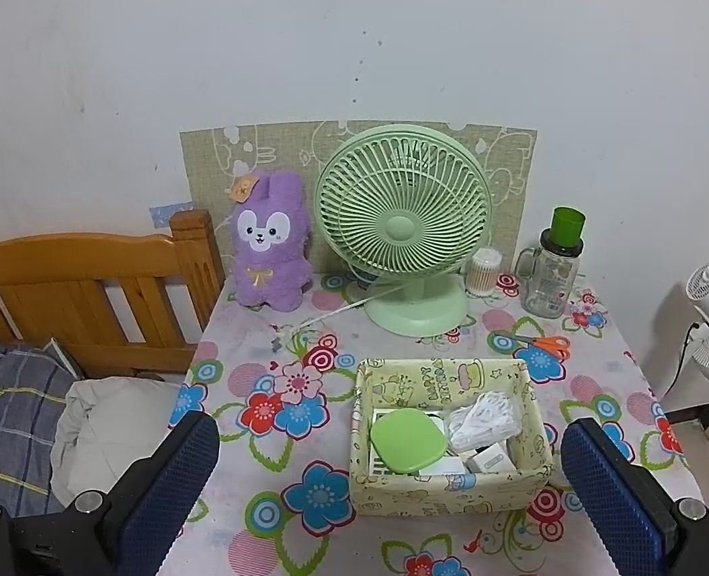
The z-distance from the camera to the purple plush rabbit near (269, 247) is 63.5 cm.
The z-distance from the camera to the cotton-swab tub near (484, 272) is 67.4 cm.
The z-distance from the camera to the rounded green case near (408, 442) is 42.9 cm.
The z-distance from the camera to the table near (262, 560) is 35.9 cm.
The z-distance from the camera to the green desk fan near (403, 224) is 46.8 cm.
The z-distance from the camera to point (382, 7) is 49.9 cm.
